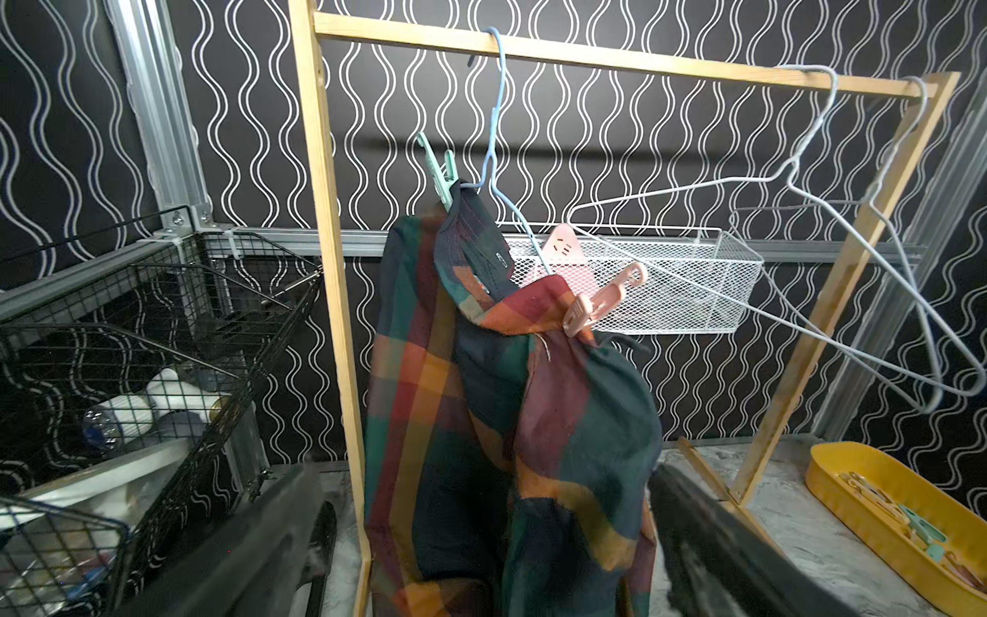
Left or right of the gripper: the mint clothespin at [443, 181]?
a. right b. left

b.

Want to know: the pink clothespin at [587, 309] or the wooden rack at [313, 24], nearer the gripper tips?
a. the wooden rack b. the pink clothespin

b.

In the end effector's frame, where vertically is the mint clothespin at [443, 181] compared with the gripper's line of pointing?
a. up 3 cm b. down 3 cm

a.

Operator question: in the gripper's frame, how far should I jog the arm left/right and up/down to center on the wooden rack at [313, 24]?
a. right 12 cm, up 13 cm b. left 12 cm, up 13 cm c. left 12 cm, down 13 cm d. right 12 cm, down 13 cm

b.

